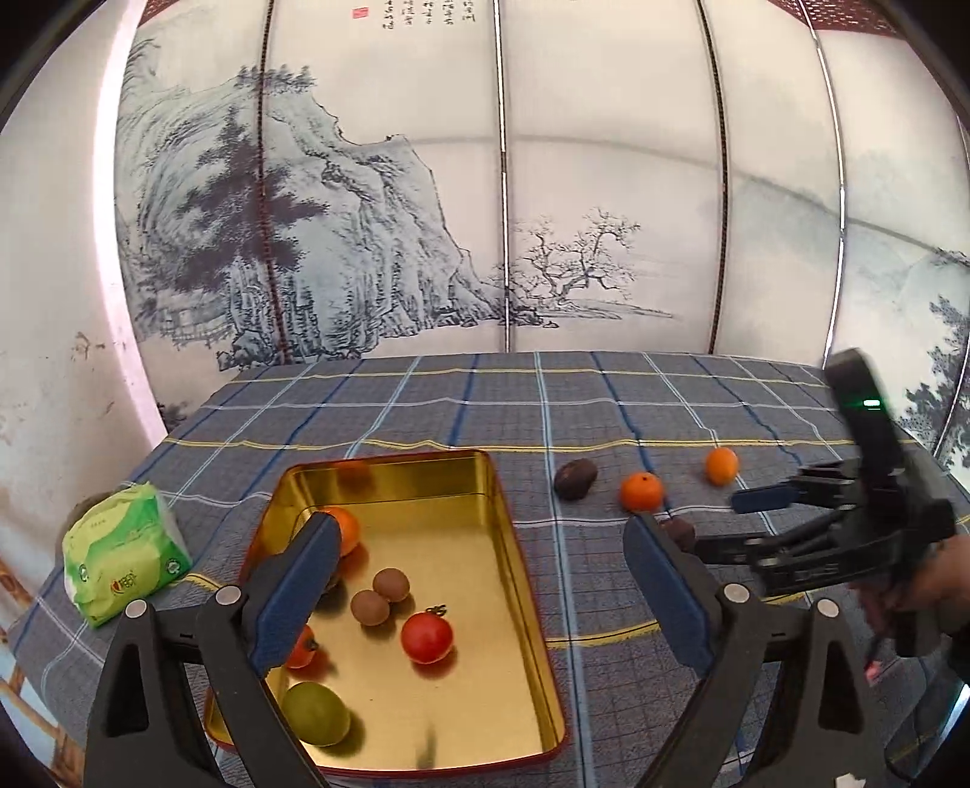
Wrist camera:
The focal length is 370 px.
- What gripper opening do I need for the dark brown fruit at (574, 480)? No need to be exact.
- 3 centimeters
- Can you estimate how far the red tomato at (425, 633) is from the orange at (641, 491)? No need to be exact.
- 20 centimeters
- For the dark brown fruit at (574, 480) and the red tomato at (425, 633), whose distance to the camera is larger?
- the dark brown fruit
